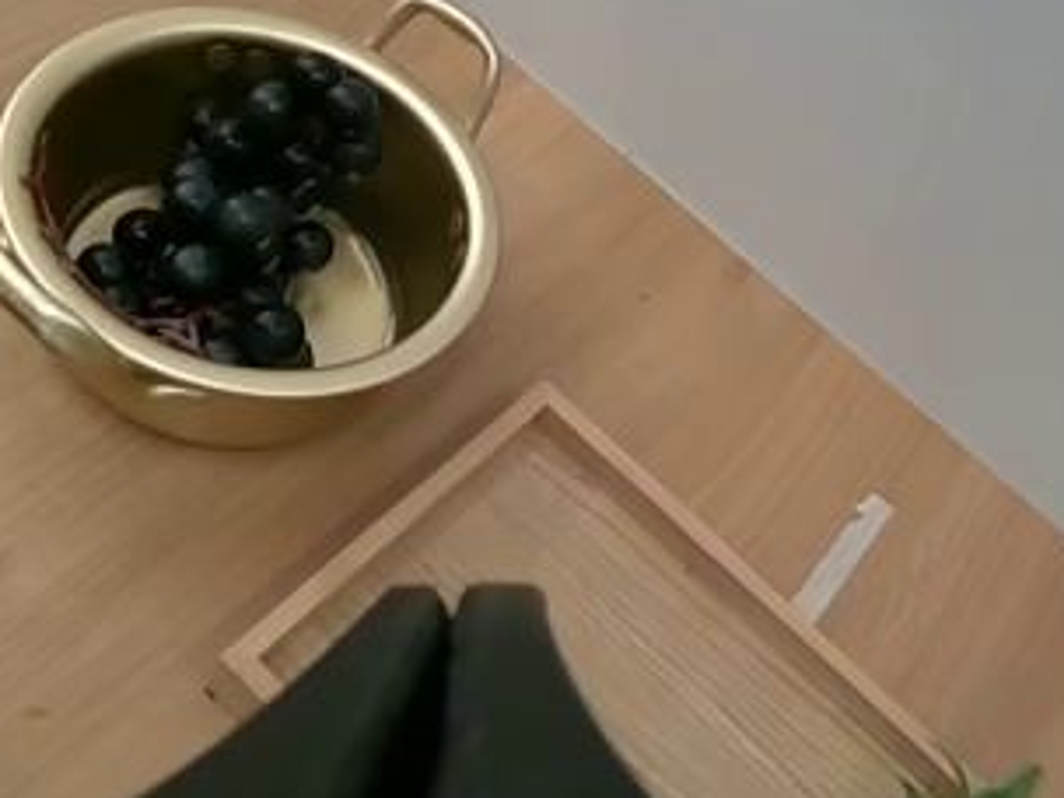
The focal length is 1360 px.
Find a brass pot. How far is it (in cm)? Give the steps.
Location: (82, 152)
Edges: (1, 222), (498, 222)
Span in the image = 498 - 1 = 497 px
Physical span: about 16.1 cm
Distance from the camera = focal length * physical span / span in the image = 1360 * 16.1 / 497 = 44.1 cm
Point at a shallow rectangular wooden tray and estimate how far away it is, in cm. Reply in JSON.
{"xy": [764, 743], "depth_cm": 46.7}
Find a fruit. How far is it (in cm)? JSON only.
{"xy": [306, 239], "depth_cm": 49.6}
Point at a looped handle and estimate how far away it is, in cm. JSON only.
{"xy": [407, 8], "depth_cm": 51.1}
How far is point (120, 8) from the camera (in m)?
0.574
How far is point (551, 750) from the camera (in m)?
0.085
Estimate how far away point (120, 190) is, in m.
0.508
